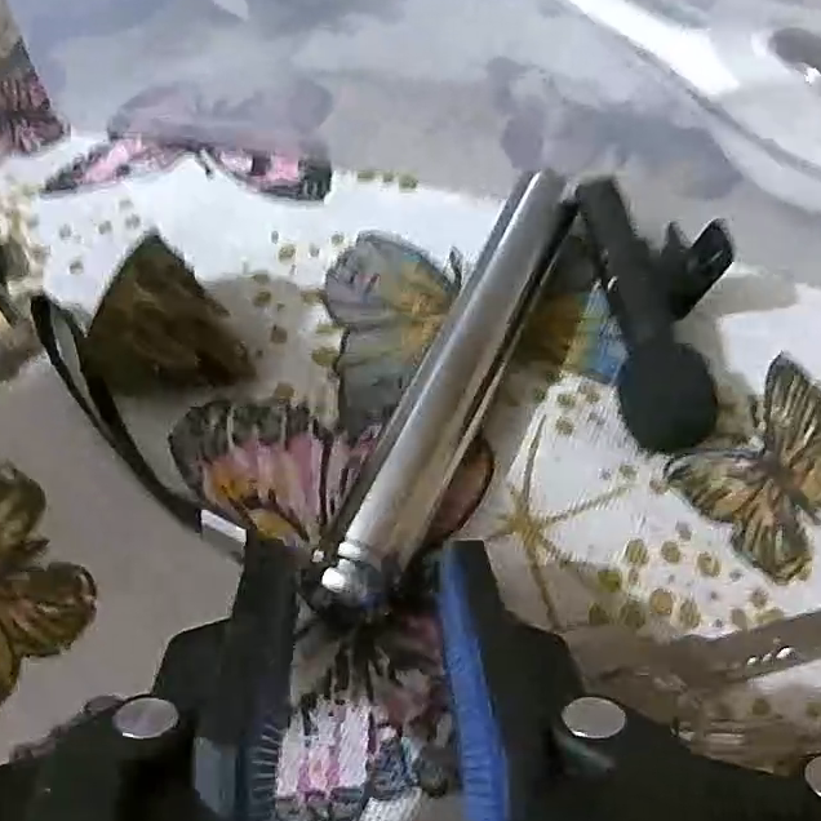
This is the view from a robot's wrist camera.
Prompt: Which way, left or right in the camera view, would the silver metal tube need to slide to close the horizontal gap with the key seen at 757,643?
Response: Right.

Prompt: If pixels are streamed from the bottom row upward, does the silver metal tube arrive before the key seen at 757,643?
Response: No.

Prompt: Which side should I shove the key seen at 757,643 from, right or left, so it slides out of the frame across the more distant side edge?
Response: Right.

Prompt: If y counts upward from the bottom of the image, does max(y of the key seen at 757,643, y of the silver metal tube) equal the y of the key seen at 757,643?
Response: No.

